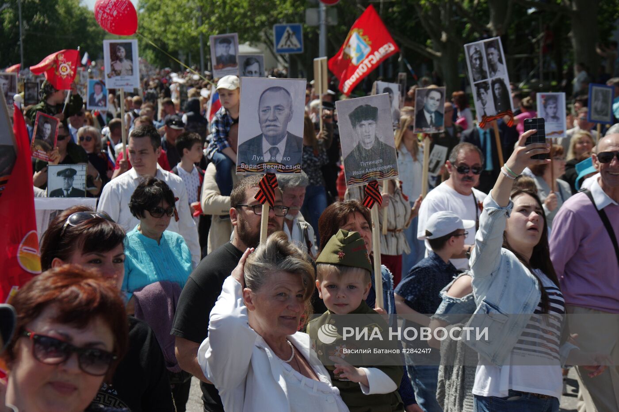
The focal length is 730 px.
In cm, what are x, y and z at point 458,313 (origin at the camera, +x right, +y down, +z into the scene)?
(80, 58, 390)

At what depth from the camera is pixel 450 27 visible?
936 inches

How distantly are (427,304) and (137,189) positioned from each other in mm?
1949

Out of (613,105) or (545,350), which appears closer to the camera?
(545,350)

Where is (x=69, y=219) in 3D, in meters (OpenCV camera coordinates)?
(-0.99, 0.05, 3.00)

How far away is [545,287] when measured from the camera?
12.5 feet

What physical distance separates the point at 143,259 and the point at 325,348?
4.92 feet

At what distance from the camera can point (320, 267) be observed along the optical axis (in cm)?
333

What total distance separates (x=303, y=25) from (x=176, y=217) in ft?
102

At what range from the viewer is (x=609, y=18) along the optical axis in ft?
103

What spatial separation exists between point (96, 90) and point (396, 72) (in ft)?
91.9

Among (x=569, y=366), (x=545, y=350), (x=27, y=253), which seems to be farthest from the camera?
(x=569, y=366)

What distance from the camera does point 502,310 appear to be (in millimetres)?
3627

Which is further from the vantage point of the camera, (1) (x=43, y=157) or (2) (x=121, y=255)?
(1) (x=43, y=157)

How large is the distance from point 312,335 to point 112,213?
8.99 ft

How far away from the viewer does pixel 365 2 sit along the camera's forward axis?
27.1m

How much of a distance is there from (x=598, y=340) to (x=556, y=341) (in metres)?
0.92

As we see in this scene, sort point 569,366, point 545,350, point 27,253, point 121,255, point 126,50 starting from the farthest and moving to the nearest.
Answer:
point 126,50
point 569,366
point 545,350
point 121,255
point 27,253

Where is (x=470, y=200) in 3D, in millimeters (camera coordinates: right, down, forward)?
(1322, -47, 6012)

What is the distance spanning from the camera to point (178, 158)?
9.66 meters

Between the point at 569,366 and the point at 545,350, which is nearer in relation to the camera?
the point at 545,350

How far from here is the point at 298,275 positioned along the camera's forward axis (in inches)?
112

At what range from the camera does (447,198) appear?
19.3ft
